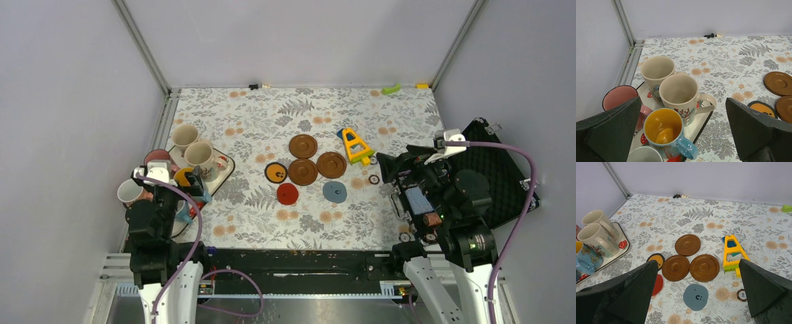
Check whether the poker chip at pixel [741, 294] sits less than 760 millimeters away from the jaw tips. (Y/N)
Y

